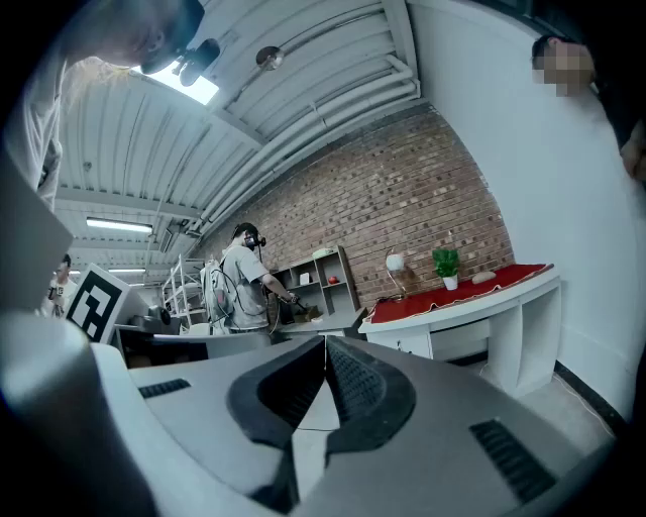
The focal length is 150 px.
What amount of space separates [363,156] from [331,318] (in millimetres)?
1600

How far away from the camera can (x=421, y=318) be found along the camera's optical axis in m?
0.638

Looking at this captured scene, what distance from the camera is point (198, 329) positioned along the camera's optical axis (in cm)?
152.4

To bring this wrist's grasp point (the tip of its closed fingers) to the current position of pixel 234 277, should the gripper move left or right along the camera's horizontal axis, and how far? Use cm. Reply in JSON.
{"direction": "left", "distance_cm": 66.2}

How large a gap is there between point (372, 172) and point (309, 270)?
117.1 cm

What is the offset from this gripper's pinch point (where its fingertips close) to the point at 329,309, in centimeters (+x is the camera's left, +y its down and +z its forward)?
(-5.3, 41.1, 127.7)

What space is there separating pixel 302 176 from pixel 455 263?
178.6 cm

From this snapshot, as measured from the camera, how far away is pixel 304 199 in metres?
1.681

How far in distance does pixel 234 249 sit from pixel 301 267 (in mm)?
727

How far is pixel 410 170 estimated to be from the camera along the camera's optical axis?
1.158 metres

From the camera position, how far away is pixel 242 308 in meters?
1.029

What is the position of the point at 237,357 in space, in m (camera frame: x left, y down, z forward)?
(0.046, 0.052, 0.066)

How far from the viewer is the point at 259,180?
1828 millimetres

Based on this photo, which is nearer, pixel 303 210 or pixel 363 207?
pixel 363 207

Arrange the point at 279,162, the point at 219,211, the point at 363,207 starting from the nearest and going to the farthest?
1. the point at 363,207
2. the point at 279,162
3. the point at 219,211

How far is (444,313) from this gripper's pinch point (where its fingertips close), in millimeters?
794

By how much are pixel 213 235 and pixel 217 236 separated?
0.702 feet

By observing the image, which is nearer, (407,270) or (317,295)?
(407,270)

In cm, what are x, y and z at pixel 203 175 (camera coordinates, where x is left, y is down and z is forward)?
(185.2, -129.4, 179.2)

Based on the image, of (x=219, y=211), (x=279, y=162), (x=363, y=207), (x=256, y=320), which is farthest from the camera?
(x=219, y=211)

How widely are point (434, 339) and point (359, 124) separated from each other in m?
2.202

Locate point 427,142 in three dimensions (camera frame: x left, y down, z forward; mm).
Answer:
(-969, -1103, 1065)

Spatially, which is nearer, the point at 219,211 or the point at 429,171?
the point at 429,171

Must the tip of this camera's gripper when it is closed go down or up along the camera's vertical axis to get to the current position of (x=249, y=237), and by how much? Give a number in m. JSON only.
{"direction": "up", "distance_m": 0.245}

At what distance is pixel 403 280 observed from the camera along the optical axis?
119.8 cm

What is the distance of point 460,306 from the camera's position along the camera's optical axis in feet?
1.896

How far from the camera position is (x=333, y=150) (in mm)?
1524
